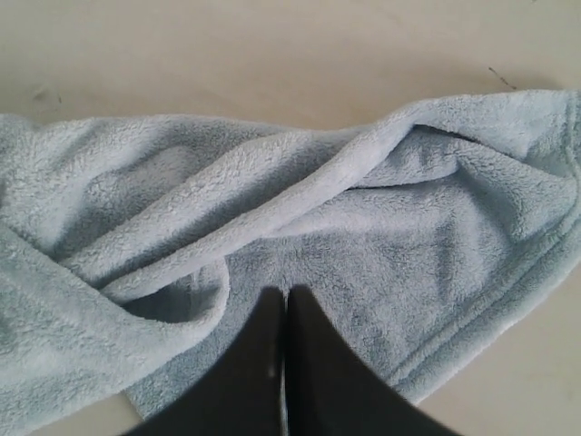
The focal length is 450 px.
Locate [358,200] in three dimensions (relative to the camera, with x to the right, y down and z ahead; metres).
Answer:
(0.042, 0.000, 0.273)

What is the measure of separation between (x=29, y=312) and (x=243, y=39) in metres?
0.23

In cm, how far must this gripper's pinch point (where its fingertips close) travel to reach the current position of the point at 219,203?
13.1

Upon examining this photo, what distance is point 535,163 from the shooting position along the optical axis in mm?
277

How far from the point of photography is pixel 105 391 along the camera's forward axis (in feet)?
0.83

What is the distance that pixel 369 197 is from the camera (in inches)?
10.78

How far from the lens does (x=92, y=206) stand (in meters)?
0.26

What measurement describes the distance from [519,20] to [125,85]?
284mm

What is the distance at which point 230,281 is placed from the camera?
0.28m

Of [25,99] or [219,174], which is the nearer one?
[219,174]

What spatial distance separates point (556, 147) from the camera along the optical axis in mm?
278

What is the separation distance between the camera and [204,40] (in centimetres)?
33.7

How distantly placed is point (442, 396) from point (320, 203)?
5.17 inches

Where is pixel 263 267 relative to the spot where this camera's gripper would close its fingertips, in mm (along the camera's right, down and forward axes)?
(-16, 11, 162)

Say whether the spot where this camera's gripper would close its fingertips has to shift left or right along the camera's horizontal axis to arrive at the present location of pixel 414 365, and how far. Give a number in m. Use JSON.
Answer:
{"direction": "right", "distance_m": 0.072}

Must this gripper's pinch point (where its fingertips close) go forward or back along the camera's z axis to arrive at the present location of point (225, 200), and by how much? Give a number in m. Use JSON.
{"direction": "forward", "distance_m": 0.124}

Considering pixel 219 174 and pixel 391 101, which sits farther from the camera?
pixel 391 101

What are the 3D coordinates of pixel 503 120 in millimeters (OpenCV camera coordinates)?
(123, -46, 258)

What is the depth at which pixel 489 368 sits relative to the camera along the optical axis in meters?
0.26

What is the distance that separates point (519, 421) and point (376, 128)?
0.598ft

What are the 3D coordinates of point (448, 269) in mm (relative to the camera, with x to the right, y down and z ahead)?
(96, 42, 270)

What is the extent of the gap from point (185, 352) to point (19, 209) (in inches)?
4.81

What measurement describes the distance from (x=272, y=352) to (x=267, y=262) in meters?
0.20

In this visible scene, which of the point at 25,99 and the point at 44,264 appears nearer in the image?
the point at 44,264

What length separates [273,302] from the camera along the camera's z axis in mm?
104
